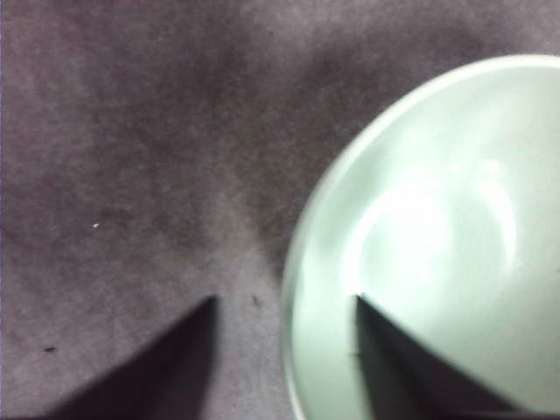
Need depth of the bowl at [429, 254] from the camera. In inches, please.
6.0 inches
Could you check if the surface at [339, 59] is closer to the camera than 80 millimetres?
no
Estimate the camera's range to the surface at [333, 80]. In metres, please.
0.148 metres
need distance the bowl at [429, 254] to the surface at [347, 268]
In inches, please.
1.3 inches
